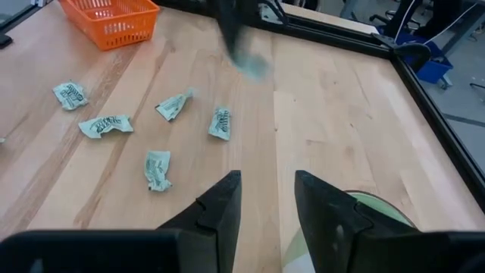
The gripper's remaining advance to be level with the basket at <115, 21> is 30 centimetres.
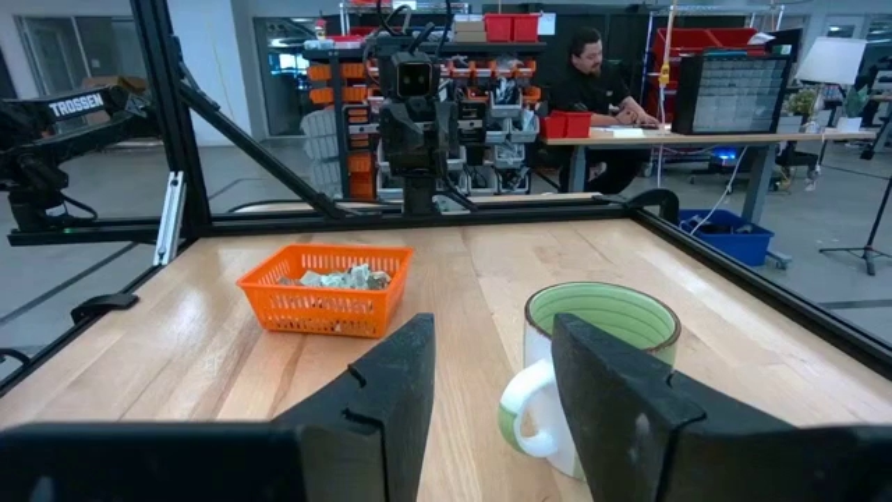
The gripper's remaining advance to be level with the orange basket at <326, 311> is 28 centimetres.
